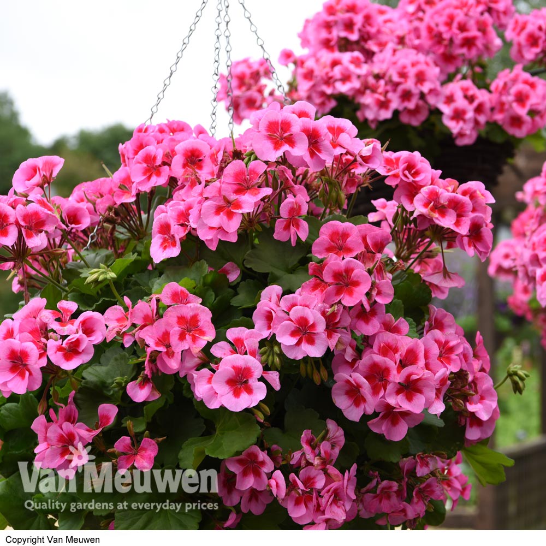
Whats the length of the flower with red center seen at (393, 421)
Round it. Around 4 centimeters
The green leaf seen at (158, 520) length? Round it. Around 7 centimeters
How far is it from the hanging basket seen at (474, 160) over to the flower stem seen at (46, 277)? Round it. Around 72 centimeters
